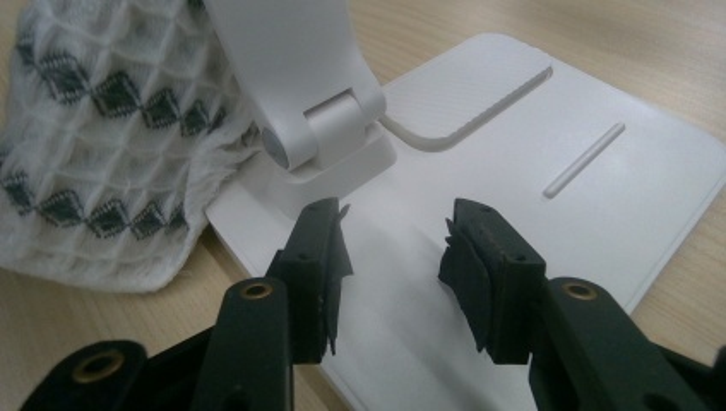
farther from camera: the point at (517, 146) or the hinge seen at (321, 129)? point at (517, 146)
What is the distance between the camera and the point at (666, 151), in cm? 14.1
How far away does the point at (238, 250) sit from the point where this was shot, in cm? 11.6
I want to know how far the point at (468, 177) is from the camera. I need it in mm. 132
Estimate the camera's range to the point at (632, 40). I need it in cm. 22.2
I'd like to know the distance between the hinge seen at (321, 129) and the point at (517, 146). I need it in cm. 7.8
